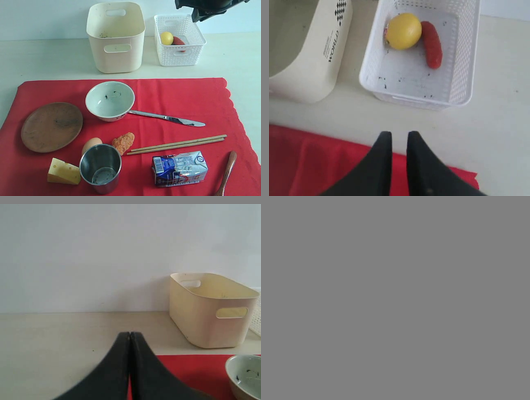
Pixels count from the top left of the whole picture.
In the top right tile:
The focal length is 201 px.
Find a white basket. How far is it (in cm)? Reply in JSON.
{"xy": [420, 53], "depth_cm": 36.2}
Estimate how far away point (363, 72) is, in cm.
26.6
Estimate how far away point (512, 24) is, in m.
0.380
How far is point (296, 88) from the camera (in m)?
0.254
